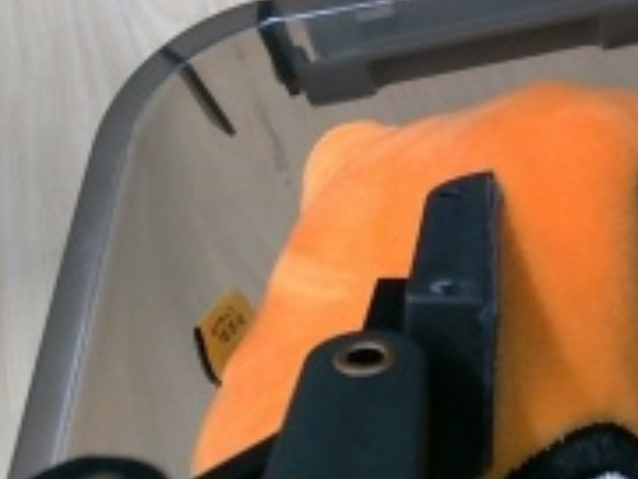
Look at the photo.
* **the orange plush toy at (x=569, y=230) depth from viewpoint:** 9 centimeters
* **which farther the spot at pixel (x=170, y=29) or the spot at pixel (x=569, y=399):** The spot at pixel (x=170, y=29)
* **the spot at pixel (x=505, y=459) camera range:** 8 centimeters
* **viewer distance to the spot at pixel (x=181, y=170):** 18 centimeters
